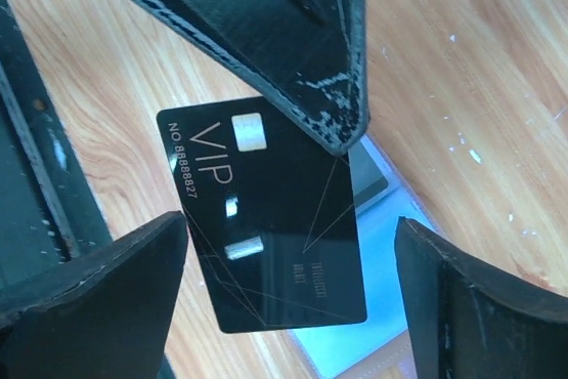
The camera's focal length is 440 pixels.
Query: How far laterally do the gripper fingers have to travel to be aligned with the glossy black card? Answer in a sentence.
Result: The side-to-side move that centers the gripper on the glossy black card is 0.7 centimetres left.
